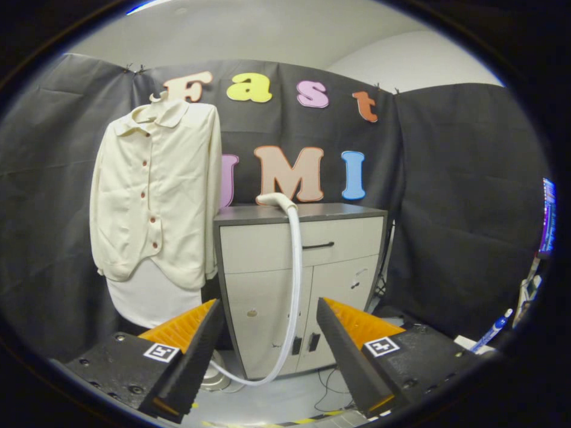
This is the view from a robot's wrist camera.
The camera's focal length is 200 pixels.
Tell me the distance from the viewpoint to the surface at (334, 290).
=> around 582 mm
Length of the straight line joining the surface at (249, 182) and the surface at (299, 361)?
=> around 945 mm
Compared to the surface at (304, 103), how much farther from the lens is the surface at (386, 146)?
=> around 162 mm
Distance of the surface at (249, 182) from the lens?
=> around 870 mm
